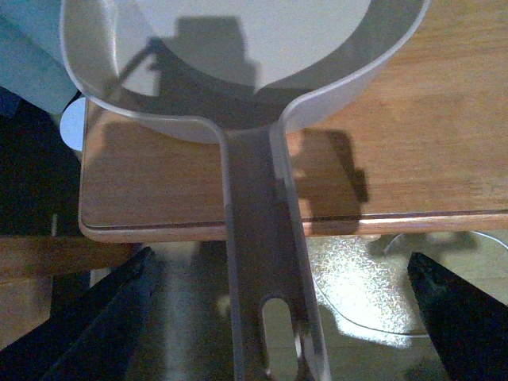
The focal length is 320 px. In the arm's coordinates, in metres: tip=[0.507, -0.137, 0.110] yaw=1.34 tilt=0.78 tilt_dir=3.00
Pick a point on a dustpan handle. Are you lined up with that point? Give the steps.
Dustpan handle: at (255, 239)
Going straight down, the gripper lands at: (280, 264)
Offset right in the picture ≈ -0.010 m
Offset up in the picture ≈ 0.009 m
Picture right, in the arm's axes = (cos(yaw), sin(yaw)) = (cos(1.34), sin(1.34)) = (0.229, 0.973)
Picture up, in the arm's axes = (-sin(yaw), cos(yaw)) = (-0.973, 0.229)
Move = offset right × picture right + offset up × picture up = -0.010 × (0.229, 0.973) + 0.009 × (-0.973, 0.229) = (-0.011, -0.008) m
Target = tip + move = (0.507, -0.137) + (-0.011, -0.008) = (0.496, -0.145) m
Distance to move = √((-0.011)² + (-0.008)²) = 0.014 m
Lined up (within 0.02 m)? 0.014 < 0.02, so yes
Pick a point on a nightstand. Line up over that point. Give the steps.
Nightstand: at (413, 159)
Going straight down, the gripper lands at: (280, 264)
Offset right in the picture ≈ 0.085 m
Offset up in the picture ≈ 0.068 m
Picture right, in the arm's axes = (cos(yaw), sin(yaw)) = (cos(1.34), sin(1.34)) = (0.229, 0.973)
Picture up, in the arm's axes = (-sin(yaw), cos(yaw)) = (-0.973, 0.229)
Move = offset right × picture right + offset up × picture up = 0.085 × (0.229, 0.973) + 0.068 × (-0.973, 0.229) = (-0.047, 0.098) m
Target = tip + move = (0.507, -0.137) + (-0.047, 0.098) = (0.460, -0.039) m
Distance to move = √((-0.047)² + 0.098²) = 0.109 m
Lined up already (within 0.02 m)? 0.109 ≥ 0.02, so no
